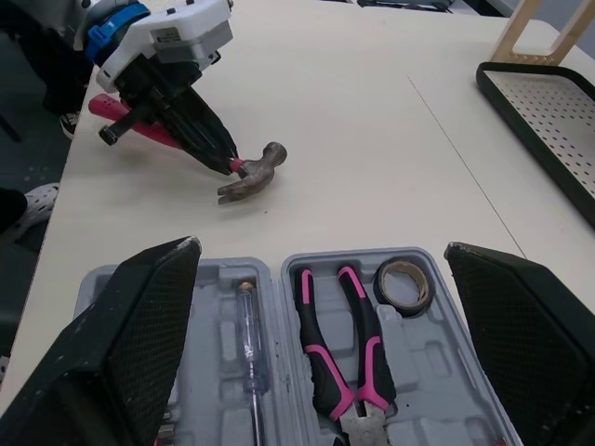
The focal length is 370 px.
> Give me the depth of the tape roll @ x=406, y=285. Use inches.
Maybe 10.6 in.
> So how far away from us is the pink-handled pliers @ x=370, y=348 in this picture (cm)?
It's roughly 22.5 cm from the lens.
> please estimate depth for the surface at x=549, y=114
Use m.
That's 0.446 m.
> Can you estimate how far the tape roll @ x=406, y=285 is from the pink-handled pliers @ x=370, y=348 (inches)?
2.6 in or so.
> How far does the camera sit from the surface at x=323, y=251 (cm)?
Somewhere near 28.6 cm.
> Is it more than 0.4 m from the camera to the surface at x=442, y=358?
nope
